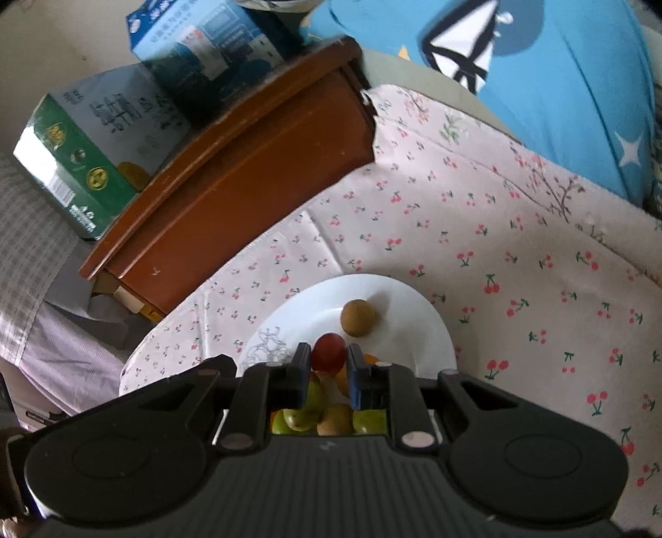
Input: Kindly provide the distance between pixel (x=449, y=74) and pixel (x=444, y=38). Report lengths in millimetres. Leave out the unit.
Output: 29
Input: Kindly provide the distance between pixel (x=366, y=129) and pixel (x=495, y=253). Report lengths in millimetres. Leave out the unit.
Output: 235
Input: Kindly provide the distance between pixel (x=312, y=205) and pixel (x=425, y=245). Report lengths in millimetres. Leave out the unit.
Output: 174
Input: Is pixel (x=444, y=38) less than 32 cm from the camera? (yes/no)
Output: Yes.
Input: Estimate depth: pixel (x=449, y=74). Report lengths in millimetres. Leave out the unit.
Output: 166
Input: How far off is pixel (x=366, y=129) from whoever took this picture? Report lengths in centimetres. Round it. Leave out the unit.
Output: 36
